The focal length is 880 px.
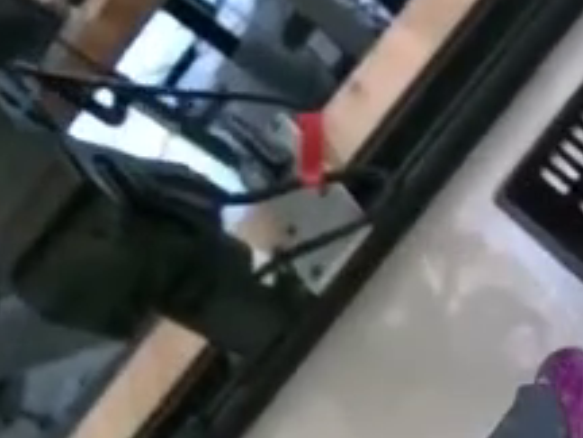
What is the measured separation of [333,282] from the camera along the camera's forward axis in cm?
48.7

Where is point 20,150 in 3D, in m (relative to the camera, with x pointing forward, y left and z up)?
(0.458, 0.122, 0.031)

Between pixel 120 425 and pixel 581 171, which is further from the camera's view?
pixel 120 425

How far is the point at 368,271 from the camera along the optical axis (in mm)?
487

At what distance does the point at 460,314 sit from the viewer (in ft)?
1.349

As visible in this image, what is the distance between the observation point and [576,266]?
0.949 feet

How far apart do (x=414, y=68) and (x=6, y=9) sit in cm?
34.4

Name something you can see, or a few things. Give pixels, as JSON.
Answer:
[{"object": "purple trinket", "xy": [568, 382]}]

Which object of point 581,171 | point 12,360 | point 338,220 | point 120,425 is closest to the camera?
point 581,171

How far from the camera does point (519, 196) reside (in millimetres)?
336

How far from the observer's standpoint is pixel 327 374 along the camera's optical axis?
0.476 m

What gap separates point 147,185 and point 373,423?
0.161 metres

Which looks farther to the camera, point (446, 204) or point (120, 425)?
point (120, 425)

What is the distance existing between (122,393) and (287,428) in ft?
0.683

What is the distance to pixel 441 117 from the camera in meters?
0.490

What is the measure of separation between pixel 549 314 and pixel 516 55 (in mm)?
160

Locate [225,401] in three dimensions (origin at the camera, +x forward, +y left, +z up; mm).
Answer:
(510, 35, -103)

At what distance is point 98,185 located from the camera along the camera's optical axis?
44.4cm
